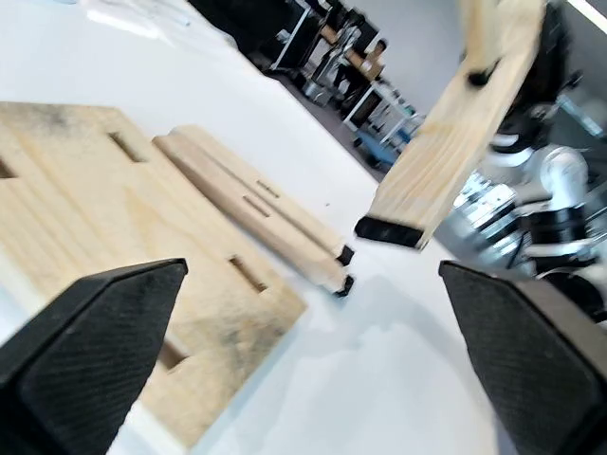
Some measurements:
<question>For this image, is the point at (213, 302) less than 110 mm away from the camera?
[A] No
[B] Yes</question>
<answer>[A]</answer>
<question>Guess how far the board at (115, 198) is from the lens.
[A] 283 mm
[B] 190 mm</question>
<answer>[B]</answer>
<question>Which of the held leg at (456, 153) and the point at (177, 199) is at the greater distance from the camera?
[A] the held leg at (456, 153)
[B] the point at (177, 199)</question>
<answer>[B]</answer>
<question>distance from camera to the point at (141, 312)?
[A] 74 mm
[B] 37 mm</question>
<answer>[A]</answer>
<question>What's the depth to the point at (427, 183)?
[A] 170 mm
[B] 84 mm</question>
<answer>[A]</answer>
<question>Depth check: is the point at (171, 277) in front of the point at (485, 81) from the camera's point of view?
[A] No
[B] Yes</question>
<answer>[B]</answer>
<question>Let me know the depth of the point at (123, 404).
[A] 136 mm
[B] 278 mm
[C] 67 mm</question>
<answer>[C]</answer>
